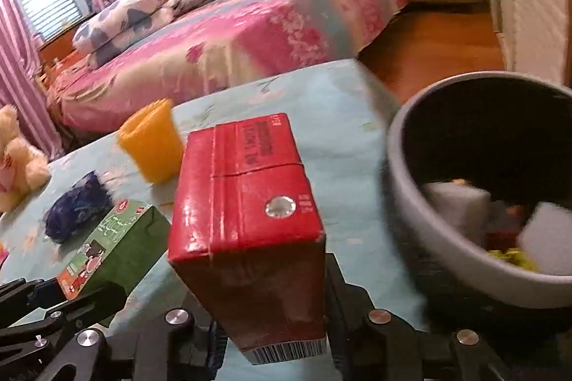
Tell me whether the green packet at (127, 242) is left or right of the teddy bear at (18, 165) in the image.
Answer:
right
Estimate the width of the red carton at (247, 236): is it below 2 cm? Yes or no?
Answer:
no
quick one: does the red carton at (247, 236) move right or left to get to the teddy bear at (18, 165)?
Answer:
left
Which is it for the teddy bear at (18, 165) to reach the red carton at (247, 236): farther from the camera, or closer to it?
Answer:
closer
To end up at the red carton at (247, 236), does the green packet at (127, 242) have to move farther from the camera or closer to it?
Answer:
closer
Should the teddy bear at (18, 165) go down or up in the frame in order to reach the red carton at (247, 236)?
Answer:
down
